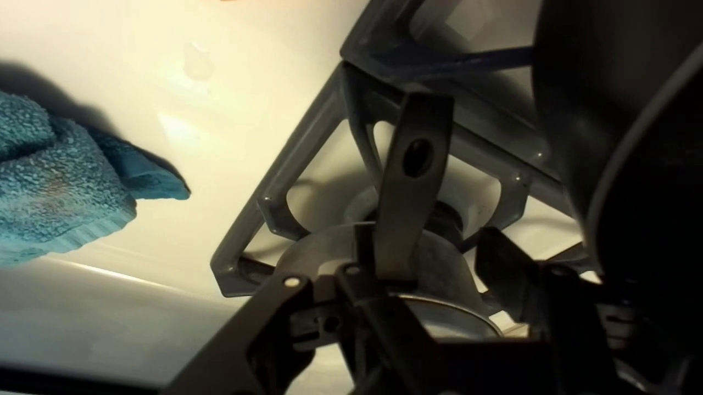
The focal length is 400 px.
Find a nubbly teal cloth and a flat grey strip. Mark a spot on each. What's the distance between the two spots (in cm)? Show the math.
Nubbly teal cloth: at (61, 187), depth ≈ 19.5 cm
Flat grey strip: at (411, 192), depth ≈ 15.5 cm
Difference across the image ≈ 16.4 cm
Depth difference = 19.5 - 15.5 = 4.0 cm
Total distance = √(difference across the image² + depth difference²) = √(16.4² + 4.0²) = 16.9 cm
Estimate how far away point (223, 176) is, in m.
0.26
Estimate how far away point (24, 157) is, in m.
0.19
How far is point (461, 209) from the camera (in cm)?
30.2
